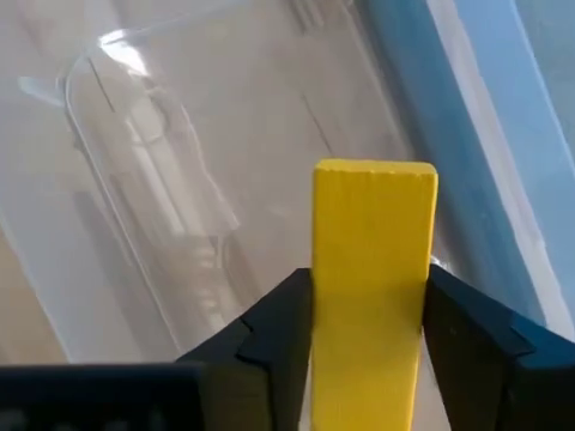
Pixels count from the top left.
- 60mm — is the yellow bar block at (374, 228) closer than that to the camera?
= No.
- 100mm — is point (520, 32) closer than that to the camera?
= No.
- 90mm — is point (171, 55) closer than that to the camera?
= No.
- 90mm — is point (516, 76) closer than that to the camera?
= No.
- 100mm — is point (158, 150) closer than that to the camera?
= No.
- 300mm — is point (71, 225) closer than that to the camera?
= Yes.
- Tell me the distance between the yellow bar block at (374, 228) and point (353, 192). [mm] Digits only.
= 10
